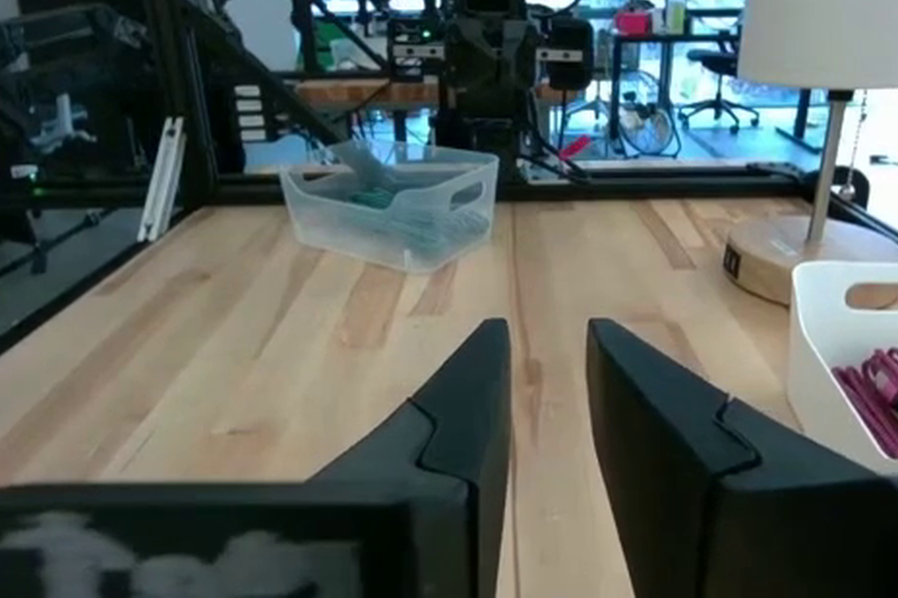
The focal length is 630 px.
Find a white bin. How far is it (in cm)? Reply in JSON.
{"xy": [395, 211], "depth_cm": 55.6}
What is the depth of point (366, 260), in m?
0.599
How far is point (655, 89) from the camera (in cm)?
427.2
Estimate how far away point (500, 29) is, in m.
0.561
